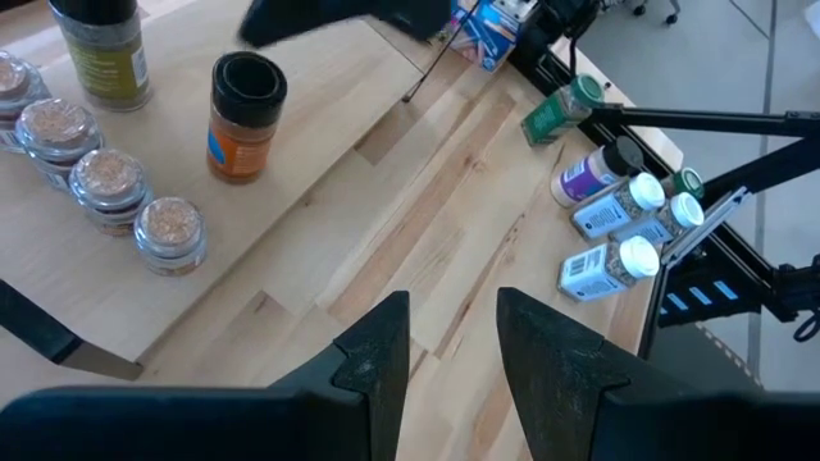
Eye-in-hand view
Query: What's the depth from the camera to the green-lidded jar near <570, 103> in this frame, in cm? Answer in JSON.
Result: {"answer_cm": 51.8}
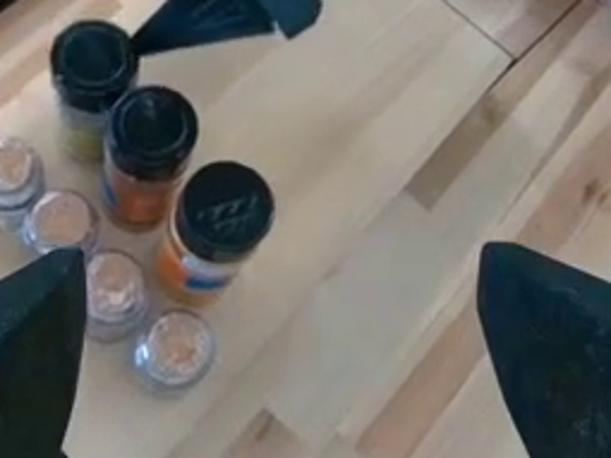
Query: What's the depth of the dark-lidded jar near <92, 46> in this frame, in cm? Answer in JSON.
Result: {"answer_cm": 39.0}
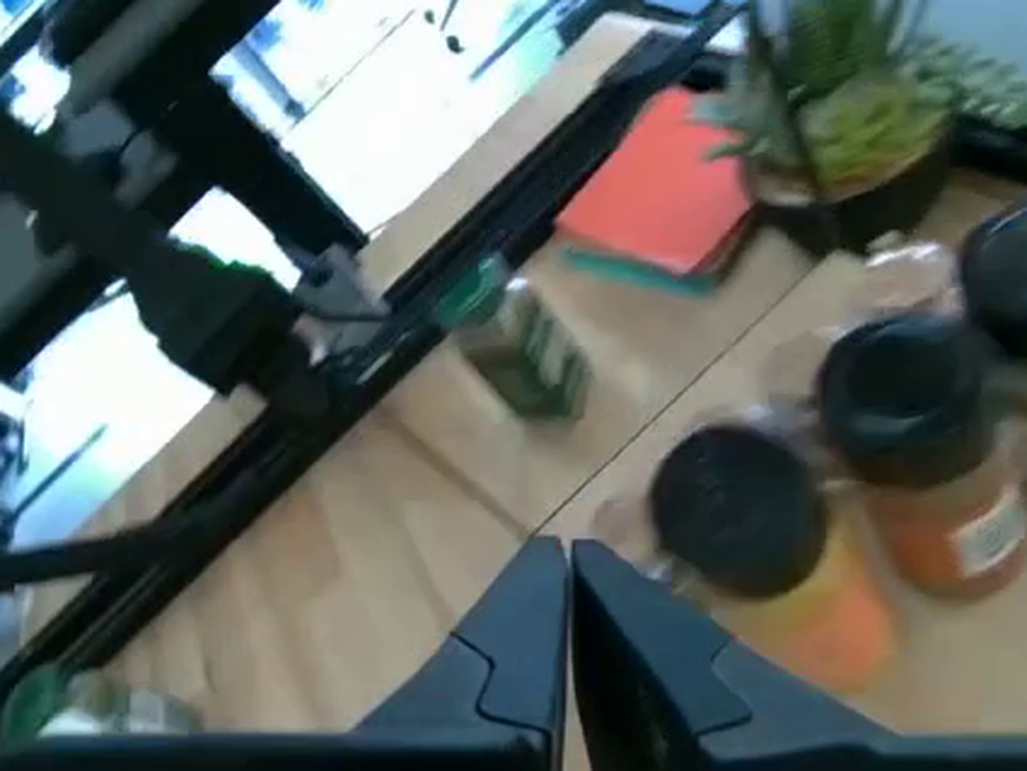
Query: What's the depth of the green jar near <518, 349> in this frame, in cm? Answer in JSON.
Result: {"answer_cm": 42.0}
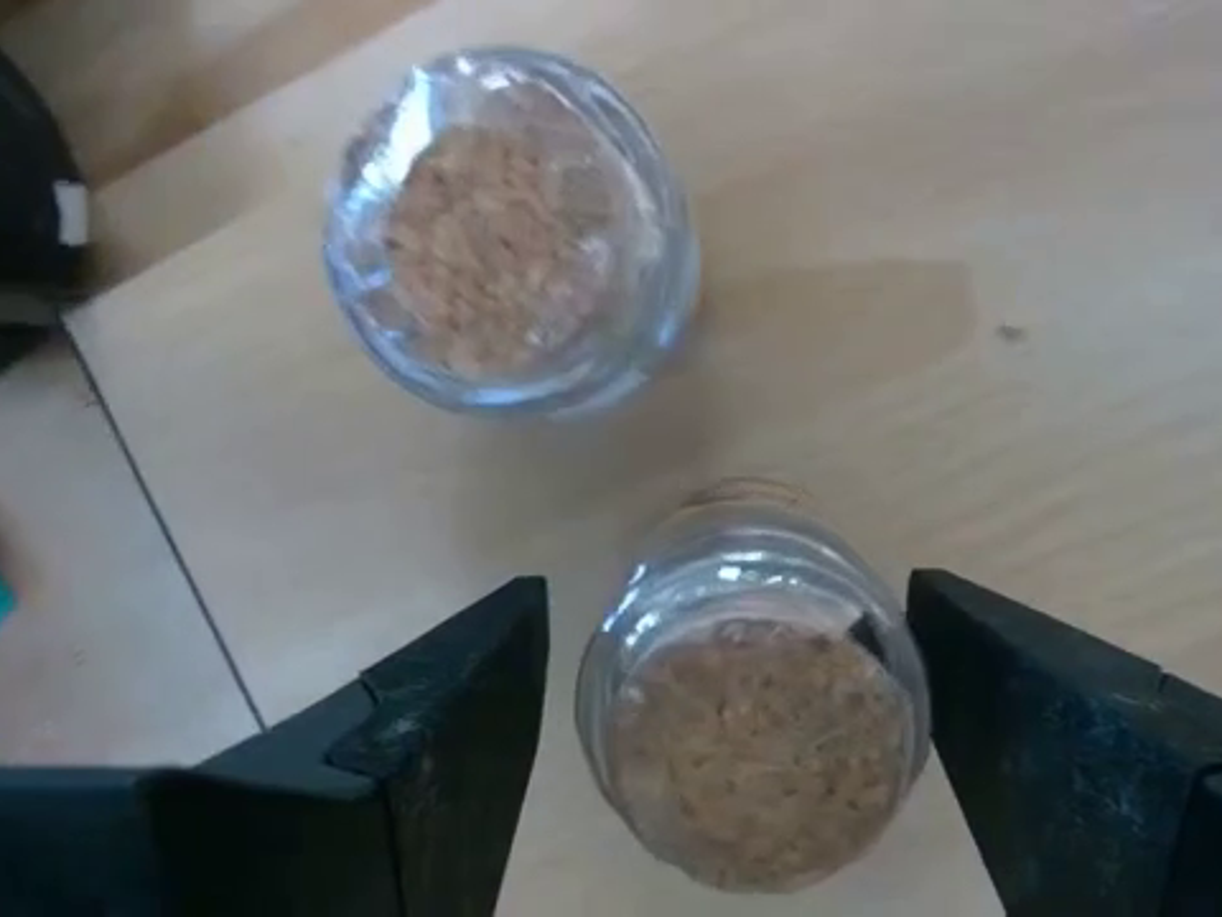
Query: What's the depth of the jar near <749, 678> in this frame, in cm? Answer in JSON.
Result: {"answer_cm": 7.8}
